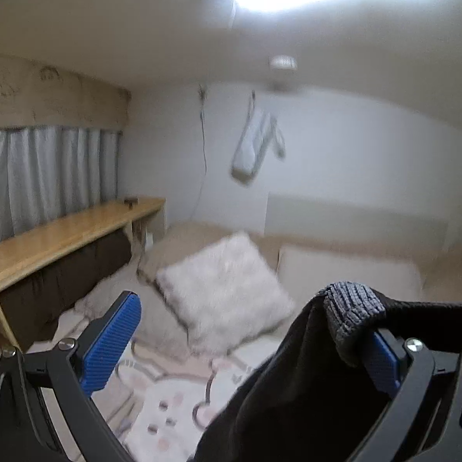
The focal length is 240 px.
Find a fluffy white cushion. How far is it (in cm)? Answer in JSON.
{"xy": [225, 291], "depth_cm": 75.4}
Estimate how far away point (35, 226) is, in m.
0.693
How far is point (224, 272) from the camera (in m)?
0.788
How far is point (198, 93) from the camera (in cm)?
112.7
